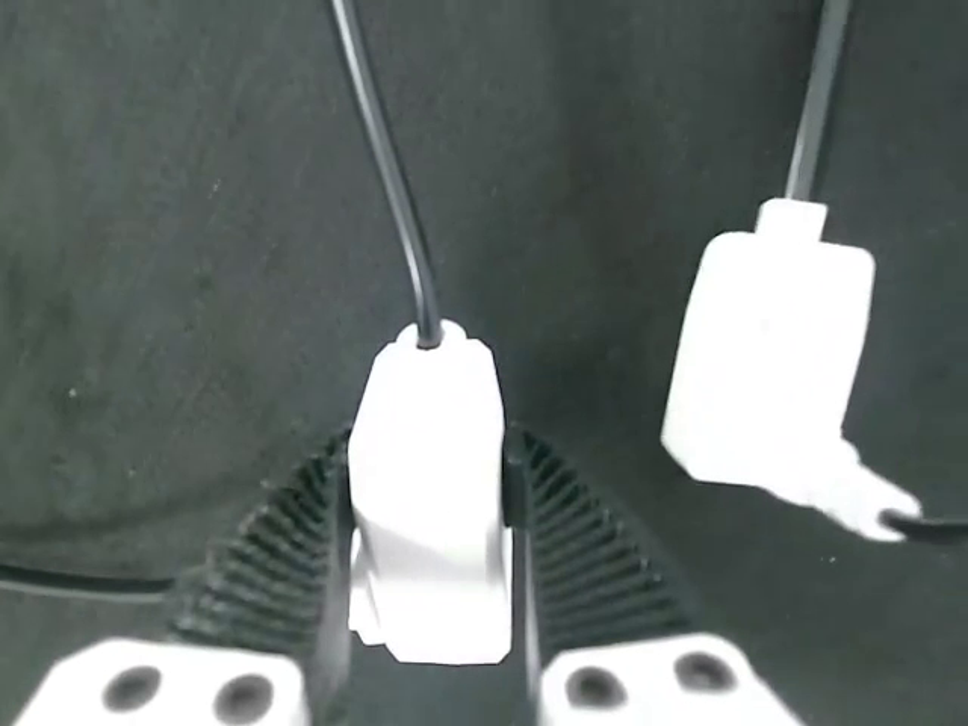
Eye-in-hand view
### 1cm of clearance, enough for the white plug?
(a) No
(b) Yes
(a) No

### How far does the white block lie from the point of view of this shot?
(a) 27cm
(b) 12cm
(b) 12cm

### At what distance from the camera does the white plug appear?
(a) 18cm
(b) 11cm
(b) 11cm

